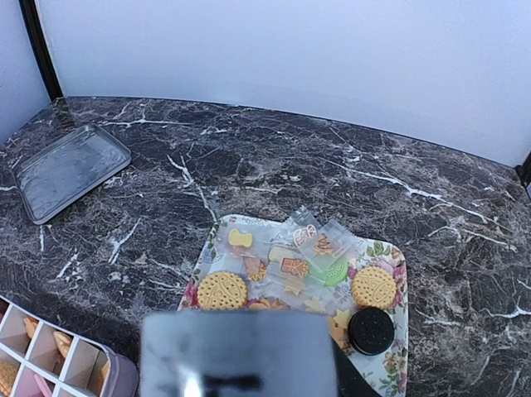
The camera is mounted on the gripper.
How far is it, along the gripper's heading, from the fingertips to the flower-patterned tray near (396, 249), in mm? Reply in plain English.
Projected onto the approach axis, the distance from the fingertips to the flower-patterned tray near (396, 249) comes to 170 millimeters.
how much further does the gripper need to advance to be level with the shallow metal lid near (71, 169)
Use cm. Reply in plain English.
Along the tool axis, the shallow metal lid near (71, 169) sits beyond the tool tip by 31.0 centimeters.
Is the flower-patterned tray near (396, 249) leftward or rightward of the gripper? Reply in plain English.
To bring the tool in line with the flower-patterned tray near (396, 249), nudge it right.
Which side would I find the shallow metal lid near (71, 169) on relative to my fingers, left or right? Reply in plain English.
The shallow metal lid near (71, 169) lies to the gripper's left.
